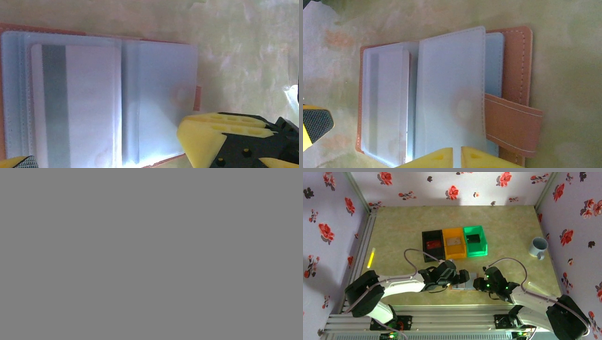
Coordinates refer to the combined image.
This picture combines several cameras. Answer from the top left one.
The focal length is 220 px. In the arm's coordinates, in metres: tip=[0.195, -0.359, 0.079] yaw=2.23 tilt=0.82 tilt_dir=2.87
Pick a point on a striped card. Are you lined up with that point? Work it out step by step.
Striped card: pixel (74, 114)
Spot straight below the gripper: (88, 130)
Offset right in the picture ≈ -0.009 m
Offset up in the picture ≈ 0.011 m
Picture right, in the arm's axes = (cos(yaw), sin(yaw)) = (cos(2.23), sin(2.23)) = (-0.612, 0.790)
Picture up, in the arm's axes = (-sin(yaw), cos(yaw)) = (-0.790, -0.612)
Move = offset right × picture right + offset up × picture up = -0.009 × (-0.612, 0.790) + 0.011 × (-0.790, -0.612) = (-0.003, -0.014) m
Target = tip + move = (0.195, -0.359) + (-0.003, -0.014) = (0.192, -0.373) m
Distance to move = √((-0.003)² + (-0.014)²) = 0.014 m
Lined up (within 0.02 m)? 0.014 < 0.02, so yes
